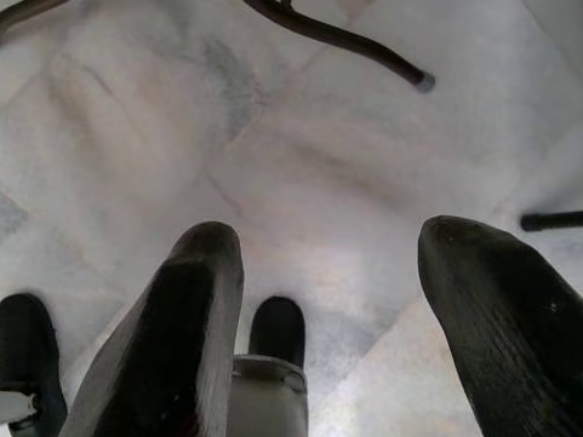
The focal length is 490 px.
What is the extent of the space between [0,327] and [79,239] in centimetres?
14.7

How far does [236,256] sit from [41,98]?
691 mm

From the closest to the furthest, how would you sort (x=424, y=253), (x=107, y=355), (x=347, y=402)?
(x=107, y=355) < (x=424, y=253) < (x=347, y=402)

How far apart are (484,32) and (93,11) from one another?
562mm

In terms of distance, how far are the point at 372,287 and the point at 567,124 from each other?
35.9cm

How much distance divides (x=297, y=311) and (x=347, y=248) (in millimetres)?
106

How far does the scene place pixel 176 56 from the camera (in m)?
0.680

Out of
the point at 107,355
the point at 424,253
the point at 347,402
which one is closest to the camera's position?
the point at 107,355

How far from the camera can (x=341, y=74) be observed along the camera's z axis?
26.81 inches

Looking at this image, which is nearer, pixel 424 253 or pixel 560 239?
pixel 424 253

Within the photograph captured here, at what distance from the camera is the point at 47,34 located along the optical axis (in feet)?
2.236

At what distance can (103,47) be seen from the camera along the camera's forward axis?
2.234 ft

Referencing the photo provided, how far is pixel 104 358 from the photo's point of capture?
0.065m

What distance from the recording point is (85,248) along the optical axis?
25.63 inches

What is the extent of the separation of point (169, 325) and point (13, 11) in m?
0.667

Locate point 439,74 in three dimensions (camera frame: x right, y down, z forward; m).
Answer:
(0.208, -0.203, 0.685)

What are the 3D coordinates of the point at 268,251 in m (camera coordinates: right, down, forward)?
(-0.031, 0.043, 0.656)

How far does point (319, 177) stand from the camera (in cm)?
66.7

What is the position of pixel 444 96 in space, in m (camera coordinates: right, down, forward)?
(0.213, -0.171, 0.682)

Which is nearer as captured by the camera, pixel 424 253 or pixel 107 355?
pixel 107 355

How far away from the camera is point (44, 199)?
2.159ft

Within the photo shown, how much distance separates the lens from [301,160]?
2.192 feet
